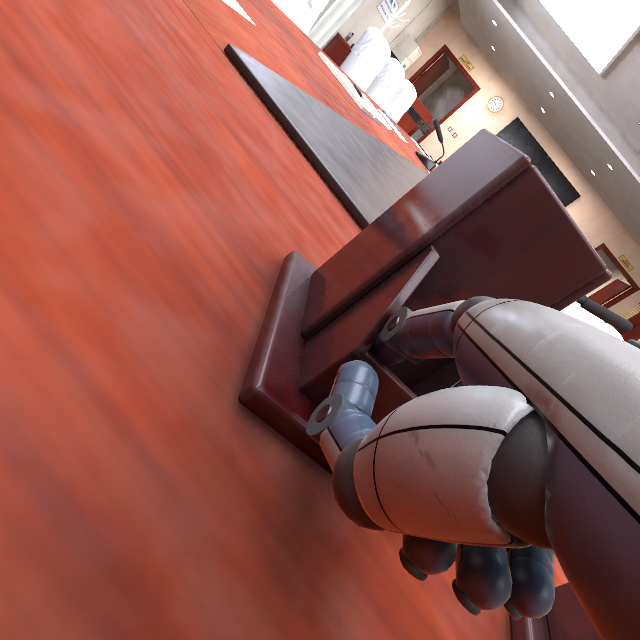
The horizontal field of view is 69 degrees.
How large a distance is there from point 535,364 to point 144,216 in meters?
0.17

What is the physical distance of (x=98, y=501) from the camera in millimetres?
113

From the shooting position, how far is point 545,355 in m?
0.09

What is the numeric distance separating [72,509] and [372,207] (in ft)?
1.65

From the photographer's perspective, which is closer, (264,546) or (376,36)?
(264,546)

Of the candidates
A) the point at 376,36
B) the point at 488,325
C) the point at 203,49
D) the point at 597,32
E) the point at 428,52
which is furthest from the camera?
the point at 428,52

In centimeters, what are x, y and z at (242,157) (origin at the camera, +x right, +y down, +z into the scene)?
(-5.8, -12.2, 34.8)

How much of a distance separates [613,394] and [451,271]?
132mm

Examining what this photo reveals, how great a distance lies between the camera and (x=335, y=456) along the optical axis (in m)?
0.12

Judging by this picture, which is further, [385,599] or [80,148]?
[80,148]

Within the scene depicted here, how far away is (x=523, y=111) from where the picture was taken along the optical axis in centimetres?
901.1

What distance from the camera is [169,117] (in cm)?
28.9

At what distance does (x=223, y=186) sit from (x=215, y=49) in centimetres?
29.1

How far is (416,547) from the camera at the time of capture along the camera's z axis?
0.381 feet

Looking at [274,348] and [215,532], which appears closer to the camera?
[215,532]

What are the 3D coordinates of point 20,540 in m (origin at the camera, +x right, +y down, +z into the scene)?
(-0.062, 0.046, 0.096)

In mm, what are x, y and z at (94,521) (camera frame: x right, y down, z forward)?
(-53, 48, 110)

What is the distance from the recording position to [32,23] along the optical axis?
0.23m

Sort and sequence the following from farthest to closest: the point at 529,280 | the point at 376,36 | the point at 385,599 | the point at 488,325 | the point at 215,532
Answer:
the point at 376,36
the point at 529,280
the point at 385,599
the point at 215,532
the point at 488,325

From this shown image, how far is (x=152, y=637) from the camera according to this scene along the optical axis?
0.343 feet

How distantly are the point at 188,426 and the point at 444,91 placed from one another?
48.117 feet

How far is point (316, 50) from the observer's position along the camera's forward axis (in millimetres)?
1641

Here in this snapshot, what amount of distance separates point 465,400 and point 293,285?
0.17 meters
